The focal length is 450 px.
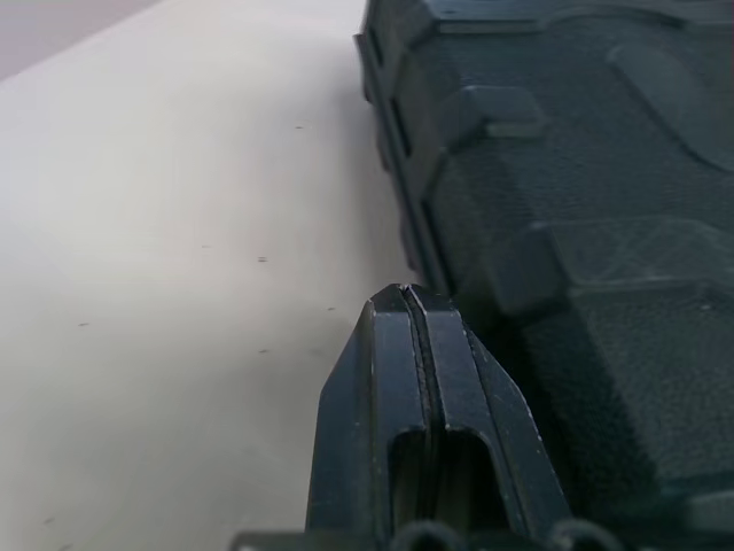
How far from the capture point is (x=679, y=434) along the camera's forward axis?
65 mm

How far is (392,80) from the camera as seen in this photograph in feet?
0.48

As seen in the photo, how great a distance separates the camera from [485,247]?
92mm

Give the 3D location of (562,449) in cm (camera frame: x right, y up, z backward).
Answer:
(3.1, -2.8, -7.1)

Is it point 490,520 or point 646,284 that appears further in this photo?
point 646,284

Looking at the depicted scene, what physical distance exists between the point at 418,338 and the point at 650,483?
0.04 m

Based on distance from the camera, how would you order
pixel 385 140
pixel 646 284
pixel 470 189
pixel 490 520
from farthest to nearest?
pixel 385 140
pixel 470 189
pixel 646 284
pixel 490 520

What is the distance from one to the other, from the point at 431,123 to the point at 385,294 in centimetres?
5.6

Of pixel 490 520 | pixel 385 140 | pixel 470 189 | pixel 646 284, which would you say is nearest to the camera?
pixel 490 520

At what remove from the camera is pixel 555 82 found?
0.12 meters

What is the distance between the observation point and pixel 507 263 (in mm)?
87

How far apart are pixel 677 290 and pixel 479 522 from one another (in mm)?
53

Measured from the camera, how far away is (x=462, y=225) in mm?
101

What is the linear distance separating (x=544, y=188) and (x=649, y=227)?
0.85 inches

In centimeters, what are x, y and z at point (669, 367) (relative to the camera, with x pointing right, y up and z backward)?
(4.7, -1.5, -7.0)

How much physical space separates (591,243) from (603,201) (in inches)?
0.65

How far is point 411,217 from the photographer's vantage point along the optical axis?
12.3 cm

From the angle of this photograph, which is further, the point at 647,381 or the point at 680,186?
the point at 680,186

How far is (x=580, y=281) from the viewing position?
0.08 meters

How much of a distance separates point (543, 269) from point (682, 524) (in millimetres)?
42

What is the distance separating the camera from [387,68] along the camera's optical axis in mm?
151

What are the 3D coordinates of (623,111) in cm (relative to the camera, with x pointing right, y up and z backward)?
(6.6, 4.2, -11.6)

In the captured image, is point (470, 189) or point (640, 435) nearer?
point (640, 435)
